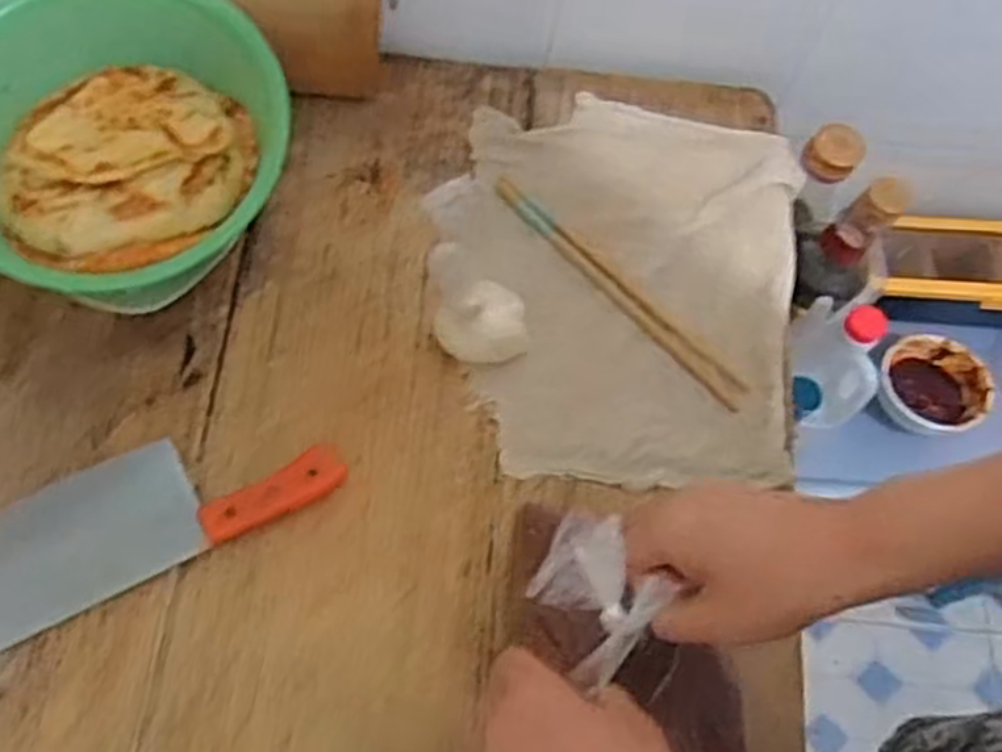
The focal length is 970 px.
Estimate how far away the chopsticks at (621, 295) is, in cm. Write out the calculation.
Edges: (499, 178), (742, 405)
Physical size ≈ 24.2 cm
Apparent size = √((742 - 499)² + (405 - 178)²) = 333 px
Distance = focal length · physical size / apparent size = 970 · 24.2 / 333 = 70.5 cm
